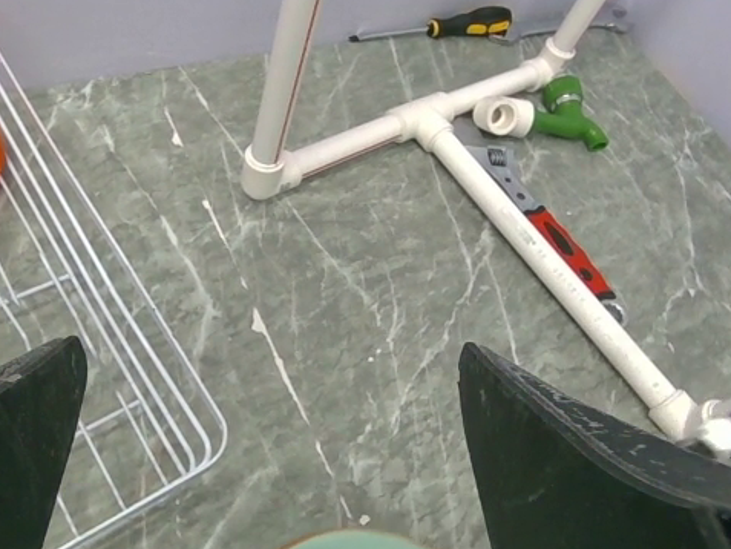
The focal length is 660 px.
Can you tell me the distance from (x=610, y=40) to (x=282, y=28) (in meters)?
0.572

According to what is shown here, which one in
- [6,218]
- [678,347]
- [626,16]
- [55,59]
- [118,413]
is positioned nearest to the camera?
[118,413]

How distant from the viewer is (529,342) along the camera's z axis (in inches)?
22.44

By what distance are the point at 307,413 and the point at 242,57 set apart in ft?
1.230

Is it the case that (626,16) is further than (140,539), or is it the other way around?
(626,16)

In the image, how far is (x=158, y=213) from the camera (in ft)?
1.753

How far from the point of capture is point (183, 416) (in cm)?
45.3

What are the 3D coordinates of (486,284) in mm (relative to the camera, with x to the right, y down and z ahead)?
(103, 9, 591)

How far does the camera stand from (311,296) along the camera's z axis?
21.04 inches

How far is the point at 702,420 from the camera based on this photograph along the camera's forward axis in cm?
51.2

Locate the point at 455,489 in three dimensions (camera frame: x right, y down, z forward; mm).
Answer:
(63, 155, 482)

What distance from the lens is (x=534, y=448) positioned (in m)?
0.104

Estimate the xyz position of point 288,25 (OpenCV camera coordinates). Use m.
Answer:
(-0.049, -0.158, 0.417)

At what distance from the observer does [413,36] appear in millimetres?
750

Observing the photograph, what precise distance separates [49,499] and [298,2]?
0.349 metres

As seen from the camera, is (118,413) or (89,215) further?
(89,215)

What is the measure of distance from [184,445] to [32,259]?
18.7 centimetres

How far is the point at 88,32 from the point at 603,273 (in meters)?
0.511

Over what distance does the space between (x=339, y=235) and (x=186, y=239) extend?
0.431 feet

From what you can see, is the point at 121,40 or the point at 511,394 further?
the point at 121,40

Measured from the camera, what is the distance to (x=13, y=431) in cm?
10.6

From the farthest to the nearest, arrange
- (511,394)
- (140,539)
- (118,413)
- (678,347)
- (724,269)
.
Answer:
1. (724,269)
2. (678,347)
3. (118,413)
4. (140,539)
5. (511,394)

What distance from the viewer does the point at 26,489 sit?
4.41 inches
